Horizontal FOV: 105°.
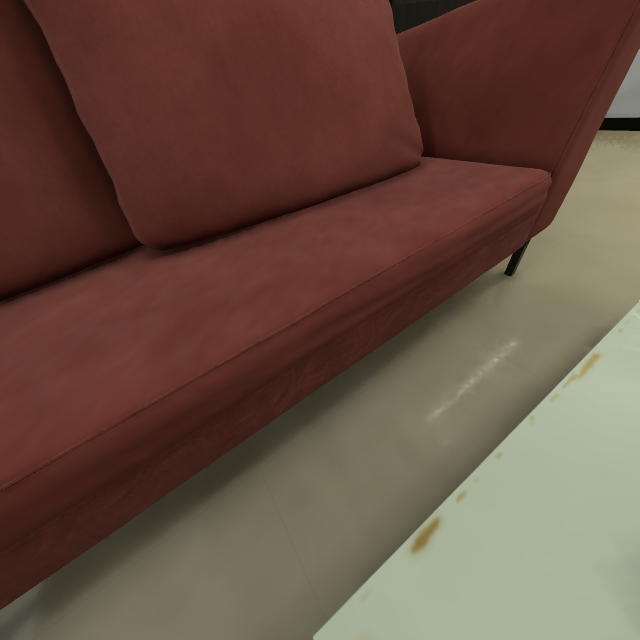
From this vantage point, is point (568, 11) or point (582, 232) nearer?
point (568, 11)

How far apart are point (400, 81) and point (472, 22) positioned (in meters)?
0.303

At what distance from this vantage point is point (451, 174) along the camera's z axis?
2.476ft

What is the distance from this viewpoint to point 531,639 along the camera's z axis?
0.182 metres

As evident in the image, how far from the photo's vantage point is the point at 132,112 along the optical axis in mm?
493

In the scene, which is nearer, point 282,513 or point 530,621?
point 530,621

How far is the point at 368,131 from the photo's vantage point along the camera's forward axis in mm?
708

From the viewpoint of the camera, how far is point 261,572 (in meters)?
0.528

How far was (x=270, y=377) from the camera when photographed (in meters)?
0.437

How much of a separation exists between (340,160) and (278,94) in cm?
21.1

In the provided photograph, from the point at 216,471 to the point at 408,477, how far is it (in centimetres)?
51.5

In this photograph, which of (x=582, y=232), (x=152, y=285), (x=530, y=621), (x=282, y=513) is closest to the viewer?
(x=530, y=621)

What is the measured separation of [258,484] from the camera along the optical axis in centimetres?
64.7

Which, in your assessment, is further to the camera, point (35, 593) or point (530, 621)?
point (35, 593)

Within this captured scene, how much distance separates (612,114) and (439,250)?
10.769ft

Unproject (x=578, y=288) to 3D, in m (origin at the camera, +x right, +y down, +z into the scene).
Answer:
(1.006, -0.123, 0.955)

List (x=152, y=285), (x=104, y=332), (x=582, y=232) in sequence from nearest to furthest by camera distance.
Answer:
(x=104, y=332) → (x=152, y=285) → (x=582, y=232)

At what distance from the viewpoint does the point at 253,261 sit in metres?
0.555

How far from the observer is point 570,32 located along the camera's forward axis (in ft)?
1.962

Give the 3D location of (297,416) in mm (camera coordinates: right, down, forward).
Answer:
(-70, 300, 762)

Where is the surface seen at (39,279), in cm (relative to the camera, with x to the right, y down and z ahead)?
(-69.2, -10.0, 60.6)

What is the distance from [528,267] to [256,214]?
117.1cm

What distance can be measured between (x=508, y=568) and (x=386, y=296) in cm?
39.8
